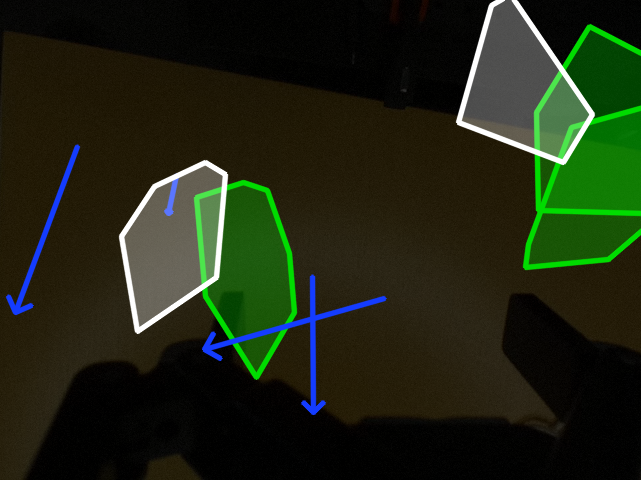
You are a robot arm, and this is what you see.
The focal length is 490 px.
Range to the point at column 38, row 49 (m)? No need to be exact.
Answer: 0.40 m
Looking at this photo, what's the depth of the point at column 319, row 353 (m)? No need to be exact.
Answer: 0.49 m
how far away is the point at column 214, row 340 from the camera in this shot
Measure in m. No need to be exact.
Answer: 0.12 m
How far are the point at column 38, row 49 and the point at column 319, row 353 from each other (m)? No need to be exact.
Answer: 0.37 m
